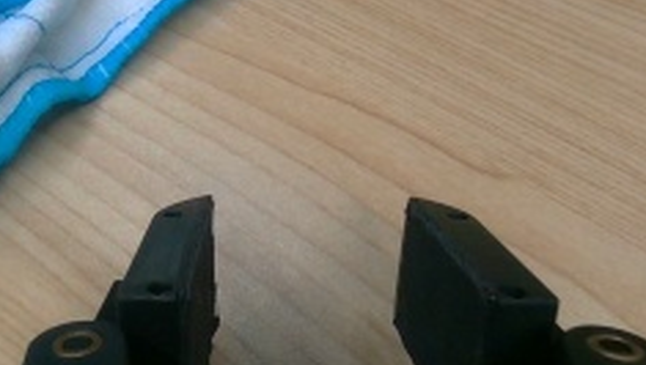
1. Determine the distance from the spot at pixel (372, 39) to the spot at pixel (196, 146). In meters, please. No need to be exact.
about 0.06 meters
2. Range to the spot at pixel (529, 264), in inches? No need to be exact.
about 5 inches
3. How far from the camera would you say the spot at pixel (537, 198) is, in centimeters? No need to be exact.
about 14 centimeters
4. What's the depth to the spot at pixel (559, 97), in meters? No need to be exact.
about 0.16 meters
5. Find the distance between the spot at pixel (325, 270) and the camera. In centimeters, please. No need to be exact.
about 12 centimeters
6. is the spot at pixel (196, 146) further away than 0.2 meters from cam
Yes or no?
no
